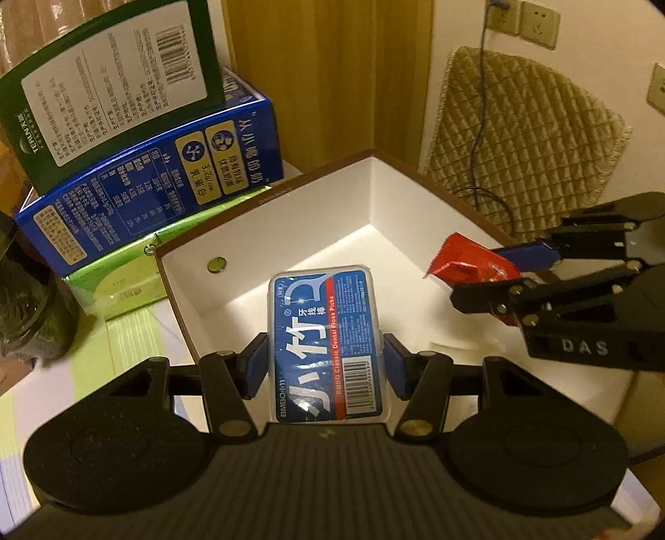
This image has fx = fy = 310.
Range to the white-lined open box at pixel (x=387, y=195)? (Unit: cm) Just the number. 34.2
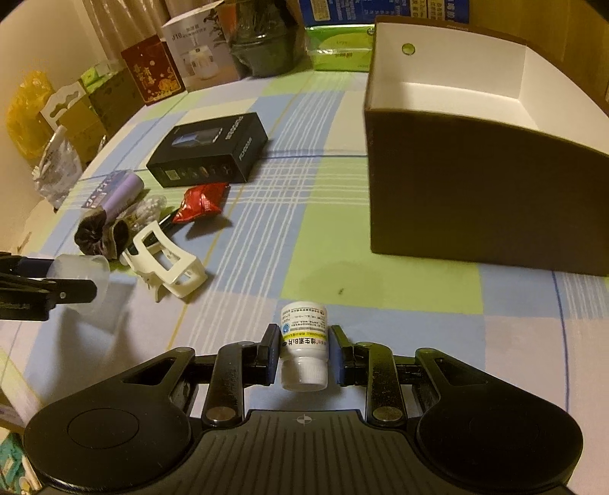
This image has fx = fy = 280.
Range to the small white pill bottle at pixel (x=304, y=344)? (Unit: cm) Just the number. 13.1
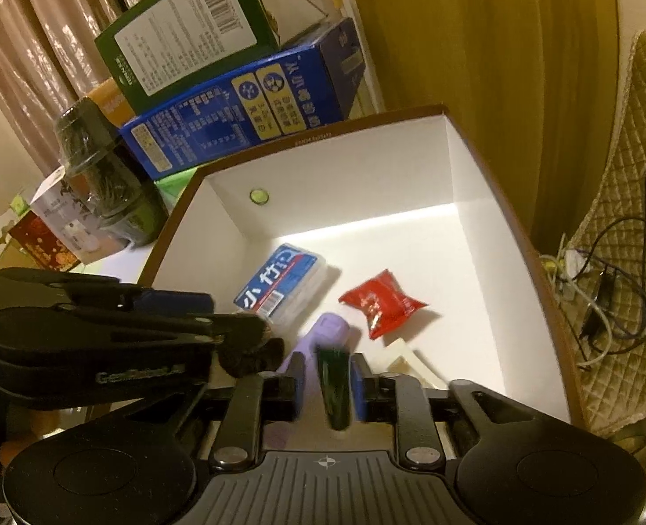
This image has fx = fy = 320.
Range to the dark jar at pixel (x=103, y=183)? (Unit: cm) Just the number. 39.6
